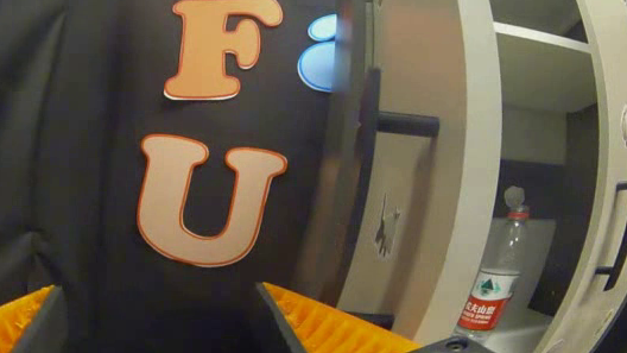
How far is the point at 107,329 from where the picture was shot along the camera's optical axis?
2.654ft

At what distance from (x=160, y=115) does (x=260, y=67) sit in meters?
0.261

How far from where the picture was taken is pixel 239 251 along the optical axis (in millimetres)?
811

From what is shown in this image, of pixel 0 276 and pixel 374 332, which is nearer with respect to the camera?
pixel 374 332

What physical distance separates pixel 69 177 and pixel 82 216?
0.110 metres

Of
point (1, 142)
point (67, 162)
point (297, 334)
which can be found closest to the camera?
point (297, 334)

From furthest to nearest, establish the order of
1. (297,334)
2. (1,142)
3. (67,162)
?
(67,162) > (1,142) > (297,334)

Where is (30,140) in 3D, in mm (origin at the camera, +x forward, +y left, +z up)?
(639, 592, 67)

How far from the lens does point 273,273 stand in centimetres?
82.0

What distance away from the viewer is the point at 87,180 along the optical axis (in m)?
0.752

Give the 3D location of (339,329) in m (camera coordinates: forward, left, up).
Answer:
(0.126, -0.014, -0.061)

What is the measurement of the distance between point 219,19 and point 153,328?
0.873 m

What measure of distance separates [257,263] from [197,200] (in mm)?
207

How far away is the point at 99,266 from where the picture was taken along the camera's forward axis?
0.793 meters

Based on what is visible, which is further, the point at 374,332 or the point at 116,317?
the point at 116,317

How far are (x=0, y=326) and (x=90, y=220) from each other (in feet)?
2.610

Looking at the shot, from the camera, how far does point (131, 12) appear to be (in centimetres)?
78.9

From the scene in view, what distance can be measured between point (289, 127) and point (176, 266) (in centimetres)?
43.1

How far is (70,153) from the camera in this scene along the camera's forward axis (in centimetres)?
72.2

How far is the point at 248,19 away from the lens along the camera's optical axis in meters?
0.811

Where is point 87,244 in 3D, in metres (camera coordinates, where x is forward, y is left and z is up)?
(0.762, 0.503, -0.202)

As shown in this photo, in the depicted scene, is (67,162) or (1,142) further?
(67,162)

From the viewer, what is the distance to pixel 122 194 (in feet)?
2.590
